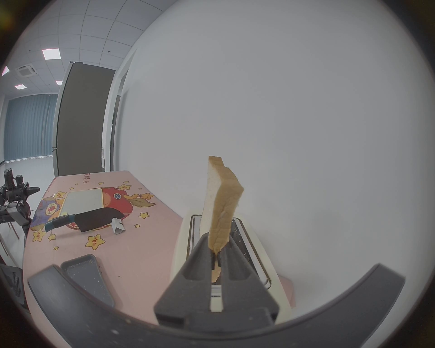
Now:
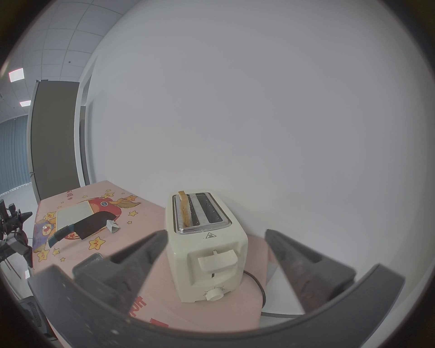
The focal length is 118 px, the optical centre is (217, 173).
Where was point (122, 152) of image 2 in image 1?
[146, 146]
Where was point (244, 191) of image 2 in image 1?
[284, 223]
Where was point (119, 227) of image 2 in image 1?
[124, 229]
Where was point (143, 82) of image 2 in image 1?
[179, 73]
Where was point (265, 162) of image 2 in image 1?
[320, 190]
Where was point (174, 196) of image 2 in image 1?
[194, 215]
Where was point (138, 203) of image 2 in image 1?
[153, 204]
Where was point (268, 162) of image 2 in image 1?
[324, 191]
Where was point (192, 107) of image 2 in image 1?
[233, 103]
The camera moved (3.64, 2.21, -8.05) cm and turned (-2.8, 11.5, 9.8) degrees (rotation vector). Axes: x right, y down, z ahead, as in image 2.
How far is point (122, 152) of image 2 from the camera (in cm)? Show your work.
Match in image 1: (146, 146)
Lens distortion: too large to triangulate
Depth ≈ 54.4 cm
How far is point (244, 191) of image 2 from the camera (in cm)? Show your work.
Match in image 1: (284, 223)
Lens distortion: too large to triangulate
Depth ≈ 34.6 cm
